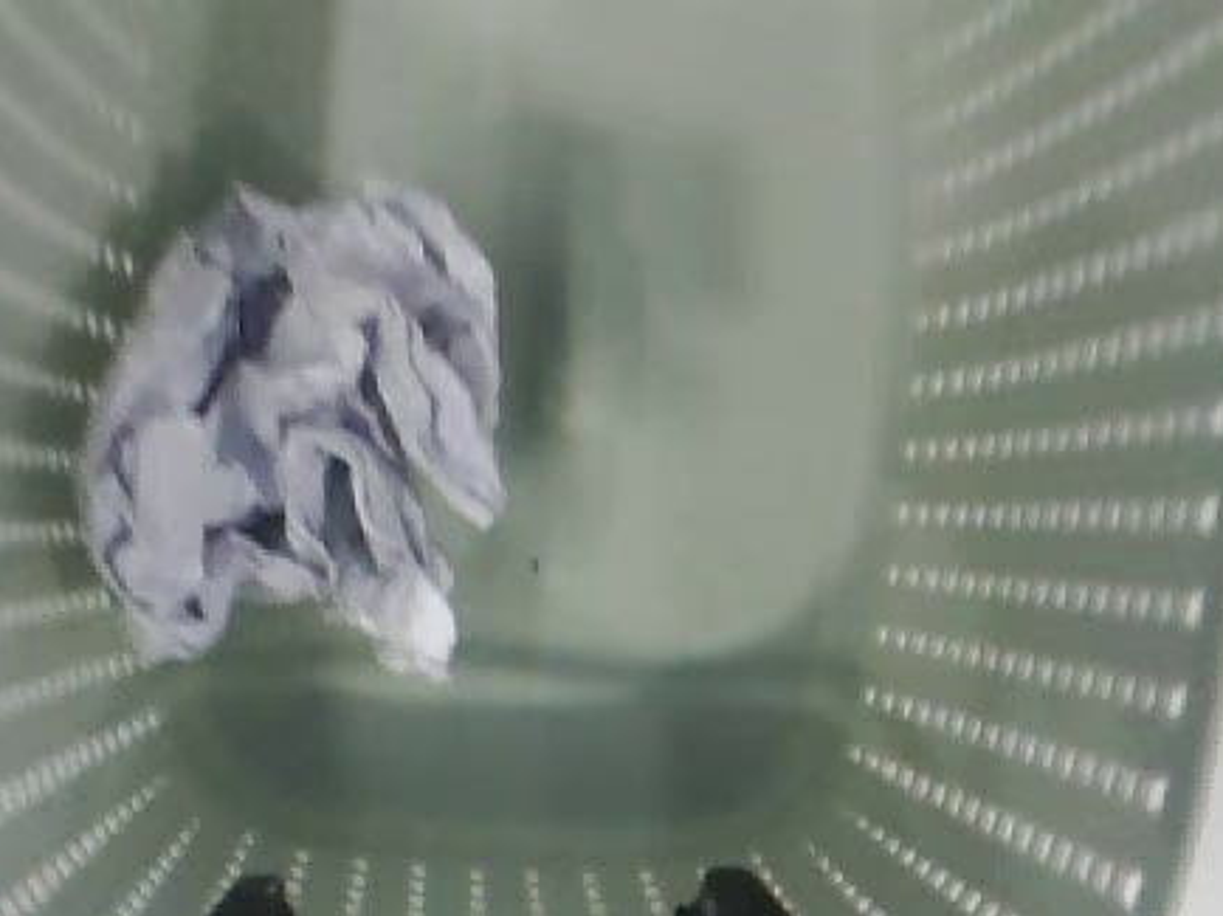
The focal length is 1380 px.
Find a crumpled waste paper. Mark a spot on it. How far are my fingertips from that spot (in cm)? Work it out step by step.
Where the fingertips would meet: pixel (488, 913), depth ≈ 12.1 cm
Crumpled waste paper: pixel (300, 421), depth ≈ 21.4 cm
Ahead = object depth − fingertip depth = 21.4 − 12.1 = 9.3 cm
Right of the fingertips ≈ -3.0 cm
Down from the fingertips ≈ -5.7 cm
Total distance = √(ahead² + right² + down²) = √(9.3² + (-3.0)² + (-5.7)²) = 11.3 cm
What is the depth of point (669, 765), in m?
0.254
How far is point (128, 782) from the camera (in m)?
0.224
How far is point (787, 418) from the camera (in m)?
0.250
